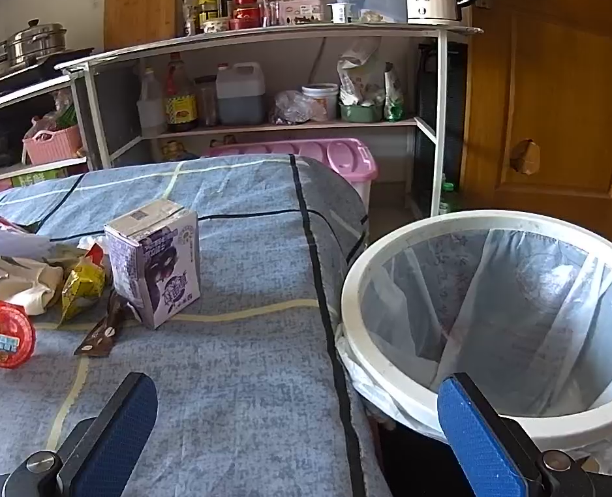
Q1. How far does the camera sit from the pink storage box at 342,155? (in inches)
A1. around 46.2 inches

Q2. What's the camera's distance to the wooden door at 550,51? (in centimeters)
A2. around 98.0 centimeters

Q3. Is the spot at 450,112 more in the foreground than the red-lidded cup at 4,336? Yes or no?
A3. no

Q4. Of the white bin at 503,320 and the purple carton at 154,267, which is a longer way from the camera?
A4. the white bin

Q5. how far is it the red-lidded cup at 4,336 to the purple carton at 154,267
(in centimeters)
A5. around 12.3 centimeters

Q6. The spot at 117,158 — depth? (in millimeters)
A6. around 1176 millimeters

